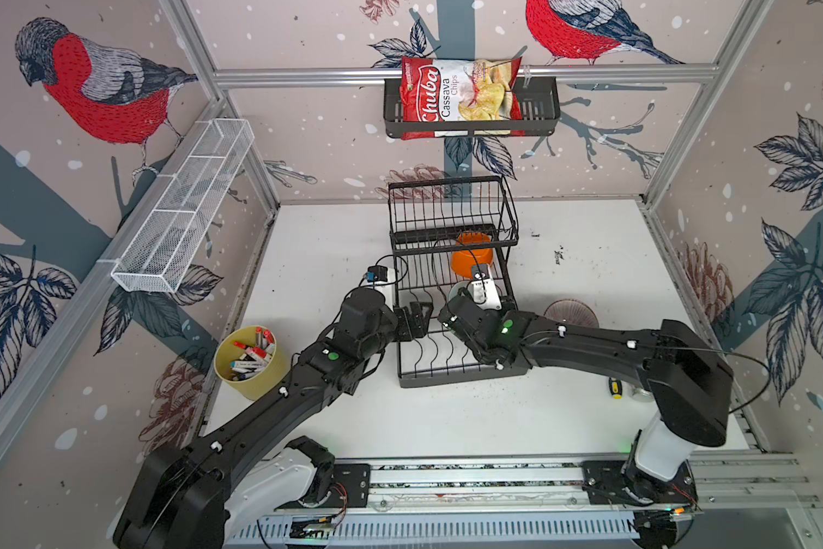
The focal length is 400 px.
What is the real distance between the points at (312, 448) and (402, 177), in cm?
77.5
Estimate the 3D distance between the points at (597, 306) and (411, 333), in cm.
52.6
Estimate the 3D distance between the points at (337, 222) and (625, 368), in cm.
90.6
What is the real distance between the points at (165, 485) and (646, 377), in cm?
55.8
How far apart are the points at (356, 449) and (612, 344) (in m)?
0.570
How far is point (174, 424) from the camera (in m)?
0.825
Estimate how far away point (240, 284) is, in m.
1.104
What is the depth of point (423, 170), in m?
1.204
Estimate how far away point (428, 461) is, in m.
0.777
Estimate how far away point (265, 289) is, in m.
1.040
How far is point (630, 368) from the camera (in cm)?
47.6
